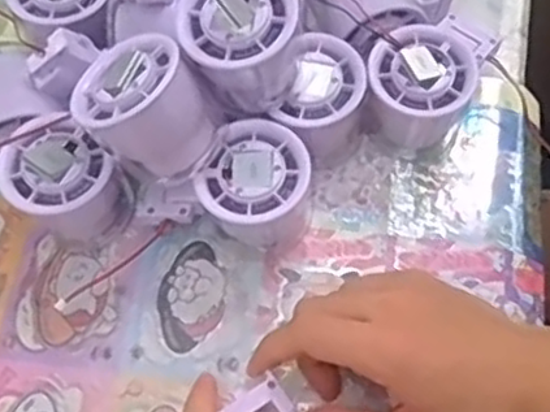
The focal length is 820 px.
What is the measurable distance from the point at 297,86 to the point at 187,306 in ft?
0.43

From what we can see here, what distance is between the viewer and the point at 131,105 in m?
0.38

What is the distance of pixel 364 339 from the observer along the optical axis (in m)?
0.37

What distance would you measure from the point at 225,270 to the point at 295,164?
7.4cm

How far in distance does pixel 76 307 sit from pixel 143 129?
0.11 m

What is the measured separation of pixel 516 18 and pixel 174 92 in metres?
0.25

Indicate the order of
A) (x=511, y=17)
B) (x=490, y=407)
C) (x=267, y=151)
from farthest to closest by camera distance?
1. (x=511, y=17)
2. (x=267, y=151)
3. (x=490, y=407)

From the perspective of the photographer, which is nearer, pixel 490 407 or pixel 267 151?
pixel 490 407

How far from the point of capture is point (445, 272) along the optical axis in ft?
1.45

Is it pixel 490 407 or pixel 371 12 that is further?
pixel 371 12

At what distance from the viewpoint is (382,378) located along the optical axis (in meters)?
0.36

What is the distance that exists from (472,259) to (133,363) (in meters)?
0.19

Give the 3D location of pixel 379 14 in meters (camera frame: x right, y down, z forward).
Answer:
(0.059, -0.108, 0.457)

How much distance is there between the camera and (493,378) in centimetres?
36.8

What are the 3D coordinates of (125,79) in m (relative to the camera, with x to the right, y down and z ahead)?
(-0.069, -0.058, 0.382)

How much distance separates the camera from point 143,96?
1.248 feet

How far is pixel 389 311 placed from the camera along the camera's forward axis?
1.243 ft

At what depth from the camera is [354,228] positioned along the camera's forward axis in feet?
1.50

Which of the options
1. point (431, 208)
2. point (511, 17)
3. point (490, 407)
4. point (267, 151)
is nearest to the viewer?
point (490, 407)

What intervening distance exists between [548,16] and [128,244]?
0.60 m

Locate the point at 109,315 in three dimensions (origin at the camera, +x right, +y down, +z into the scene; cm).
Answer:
(-8.8, 5.8, 44.2)

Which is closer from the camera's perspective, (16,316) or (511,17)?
(16,316)

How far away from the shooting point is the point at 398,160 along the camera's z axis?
1.546ft
